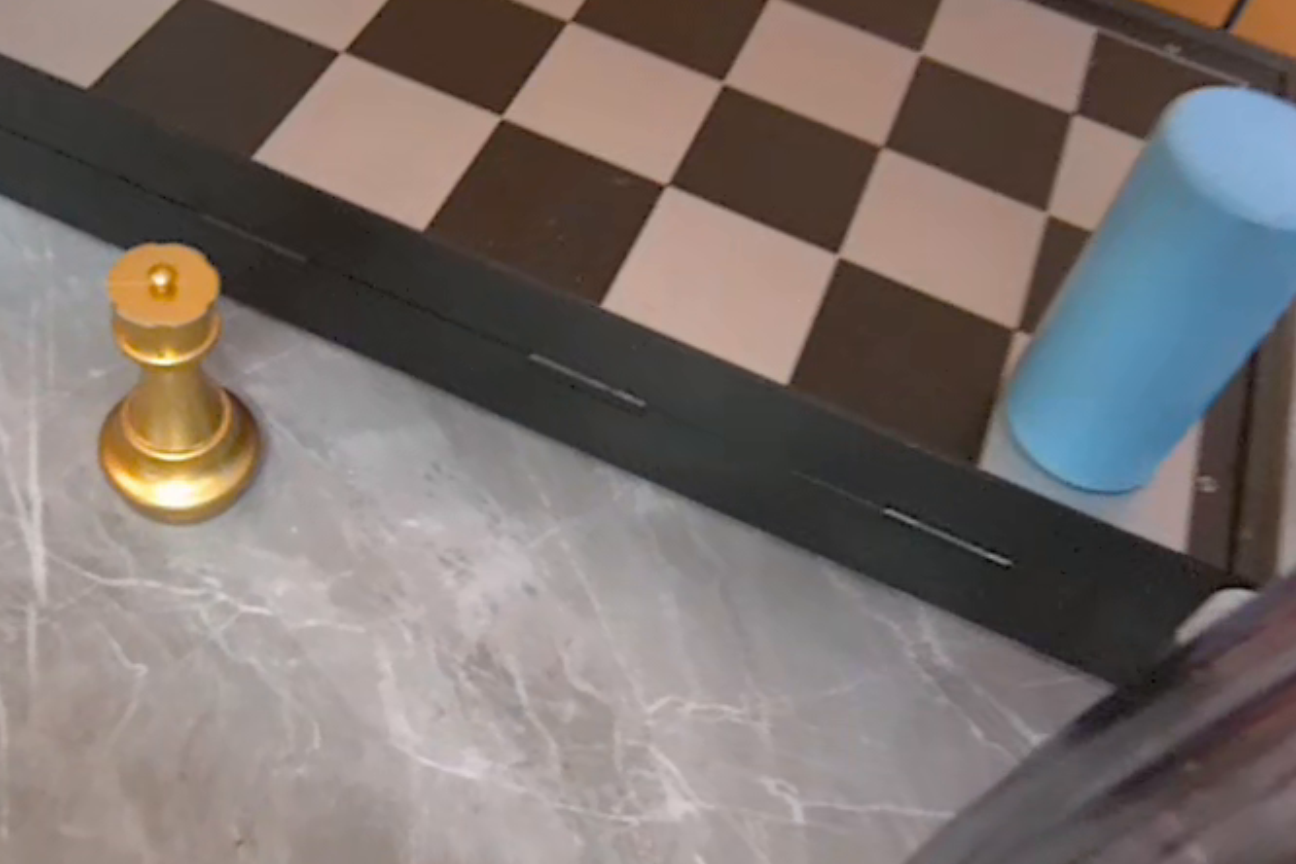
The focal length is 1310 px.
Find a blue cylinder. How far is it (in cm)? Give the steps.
Position in the image: (1242, 193)
Edges: (1098, 232), (1254, 349)
Apparent span = sqrt((1254 - 1098)^2 + (349 - 232)^2) = 195 px
True span: about 2.8 cm
Distance from the camera = focal length * true span / apparent span = 1310 * 2.8 / 195 = 18.8 cm
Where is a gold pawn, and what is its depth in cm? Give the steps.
Position in the image: (178, 444)
Edges: (180, 248), (180, 522)
Apparent span = 522 - 248 = 274 px
True span: about 4.8 cm
Distance from the camera = focal length * true span / apparent span = 1310 * 4.8 / 274 = 22.9 cm
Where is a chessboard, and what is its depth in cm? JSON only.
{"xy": [658, 144], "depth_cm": 26.1}
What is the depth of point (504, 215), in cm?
24.5
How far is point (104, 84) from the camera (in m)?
0.249
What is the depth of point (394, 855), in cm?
21.3
